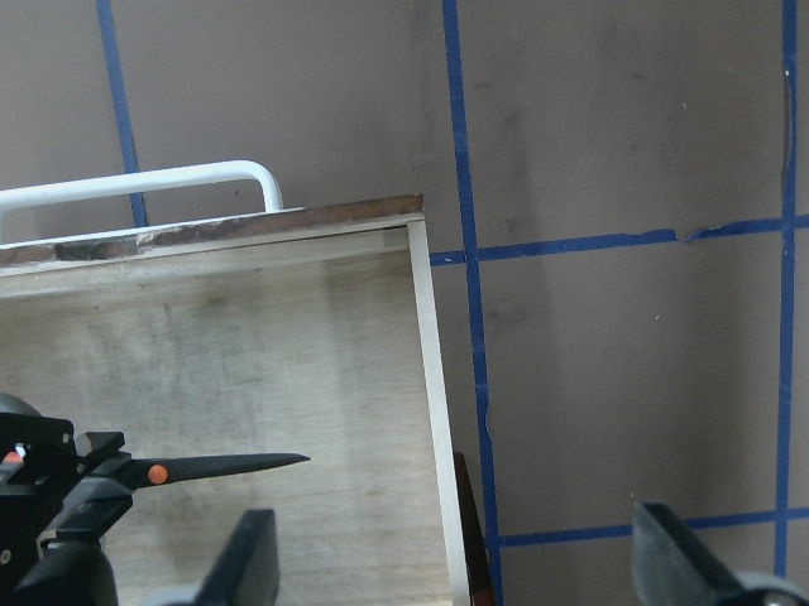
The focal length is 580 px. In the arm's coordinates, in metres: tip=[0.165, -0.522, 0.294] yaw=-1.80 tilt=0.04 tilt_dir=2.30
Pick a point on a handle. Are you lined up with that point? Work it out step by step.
Handle: at (234, 169)
Spot straight below the gripper: (437, 382)
Error right in the image ≈ -0.105 m
Error up in the image ≈ 0.112 m
Image right, in the arm's axes = (cos(yaw), sin(yaw)) = (cos(-1.80), sin(-1.80)) = (-0.227, -0.974)
Image up, in the arm's axes = (-sin(yaw), cos(yaw)) = (0.974, -0.227)
Move = error right × image right + error up × image up = -0.105 × (-0.227, -0.974) + 0.112 × (0.974, -0.227) = (0.133, 0.077) m
Goal = tip + move = (0.165, -0.522) + (0.133, 0.077) = (0.298, -0.445) m
Length of the move = √(0.133² + 0.077²) = 0.154 m
Lined up (within 0.02 m)? 0.154 ≥ 0.02, so no
